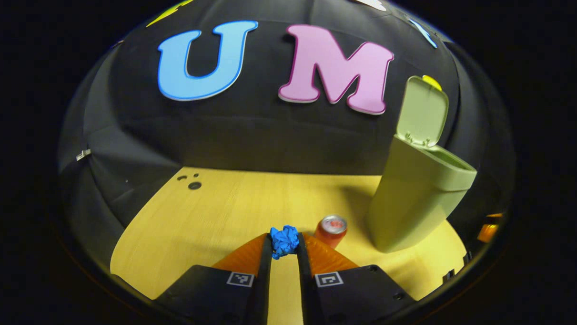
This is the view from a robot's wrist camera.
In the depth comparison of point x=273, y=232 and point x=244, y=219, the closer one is point x=273, y=232.
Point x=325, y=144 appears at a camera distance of 0.522 m.
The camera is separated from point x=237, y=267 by 0.070 m.
